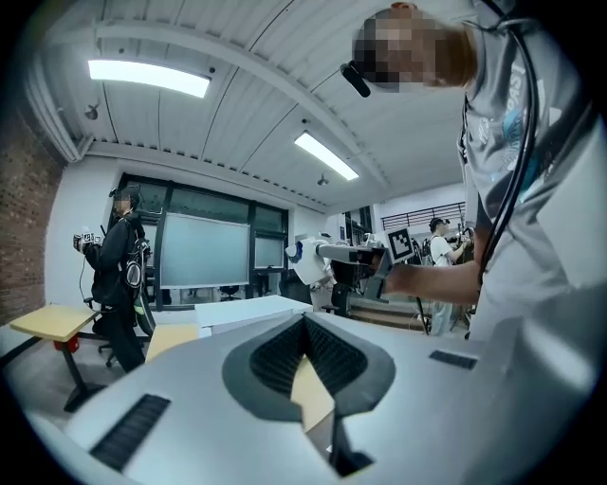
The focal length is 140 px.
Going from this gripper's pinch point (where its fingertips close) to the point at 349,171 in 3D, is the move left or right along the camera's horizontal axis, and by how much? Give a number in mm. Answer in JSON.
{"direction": "right", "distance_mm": 685}

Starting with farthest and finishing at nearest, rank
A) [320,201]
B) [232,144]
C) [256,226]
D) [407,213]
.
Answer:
1. [407,213]
2. [320,201]
3. [256,226]
4. [232,144]

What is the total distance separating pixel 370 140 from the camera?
176.3 cm

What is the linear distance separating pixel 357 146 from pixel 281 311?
7.014 ft

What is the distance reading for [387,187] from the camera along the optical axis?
2810mm

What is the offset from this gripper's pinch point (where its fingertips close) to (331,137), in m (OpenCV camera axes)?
(0.383, -1.569, 1.671)

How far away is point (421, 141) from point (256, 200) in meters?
3.382

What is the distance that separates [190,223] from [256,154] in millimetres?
1713

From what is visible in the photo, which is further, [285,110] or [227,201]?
[227,201]

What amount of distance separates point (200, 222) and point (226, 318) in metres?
2.647

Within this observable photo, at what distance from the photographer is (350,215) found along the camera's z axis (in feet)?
18.639

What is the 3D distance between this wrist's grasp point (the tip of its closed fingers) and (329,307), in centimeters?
183.7

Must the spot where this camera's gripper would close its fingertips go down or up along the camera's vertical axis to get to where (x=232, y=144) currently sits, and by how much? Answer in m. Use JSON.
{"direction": "up", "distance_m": 1.531}

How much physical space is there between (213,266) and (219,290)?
0.490 m

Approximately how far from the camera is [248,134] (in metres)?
1.625

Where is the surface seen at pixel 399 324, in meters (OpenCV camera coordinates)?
(1.758, 1.524, 2.135)

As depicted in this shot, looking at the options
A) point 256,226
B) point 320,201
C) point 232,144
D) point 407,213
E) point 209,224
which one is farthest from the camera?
point 407,213

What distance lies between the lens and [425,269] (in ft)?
0.857

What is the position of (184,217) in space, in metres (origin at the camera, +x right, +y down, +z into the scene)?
(-2.187, -0.453, 2.139)

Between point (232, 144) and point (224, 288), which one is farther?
point (224, 288)

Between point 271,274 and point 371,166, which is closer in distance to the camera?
point 371,166

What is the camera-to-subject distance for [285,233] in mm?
3613

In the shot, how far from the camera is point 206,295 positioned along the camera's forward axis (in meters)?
2.317

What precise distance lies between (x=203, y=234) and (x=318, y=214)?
297.7 cm

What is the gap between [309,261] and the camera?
12.03 inches

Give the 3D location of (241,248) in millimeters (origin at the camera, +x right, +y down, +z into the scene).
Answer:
(-1331, 138, 2869)

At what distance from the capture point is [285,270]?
3513 millimetres
